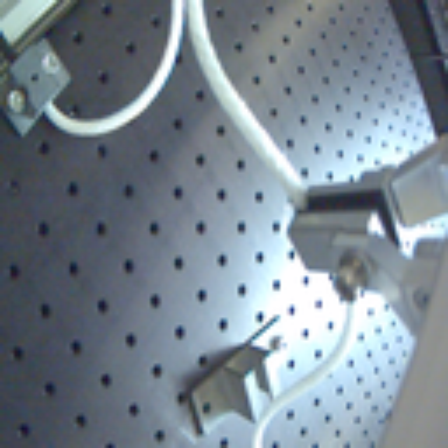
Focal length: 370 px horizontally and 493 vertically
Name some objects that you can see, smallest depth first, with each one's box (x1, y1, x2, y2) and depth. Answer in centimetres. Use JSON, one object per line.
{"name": "gray metal bracket", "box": [0, 38, 70, 136], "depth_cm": 17.6}
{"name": "gray metal bracket", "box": [189, 318, 284, 434], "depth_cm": 23.6}

